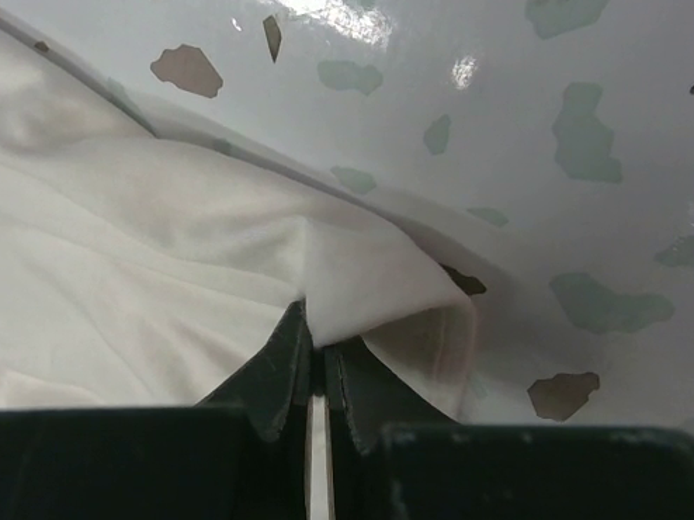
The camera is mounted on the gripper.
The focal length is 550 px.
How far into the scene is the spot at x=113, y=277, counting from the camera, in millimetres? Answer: 186 millimetres
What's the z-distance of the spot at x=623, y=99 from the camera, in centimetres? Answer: 9.1 centimetres
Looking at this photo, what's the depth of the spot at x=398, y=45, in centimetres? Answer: 10.3 centimetres
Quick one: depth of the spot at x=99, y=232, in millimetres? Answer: 171 millimetres
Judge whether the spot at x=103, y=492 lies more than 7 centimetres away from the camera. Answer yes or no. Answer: No
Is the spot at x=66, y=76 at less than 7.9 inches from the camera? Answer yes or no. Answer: Yes
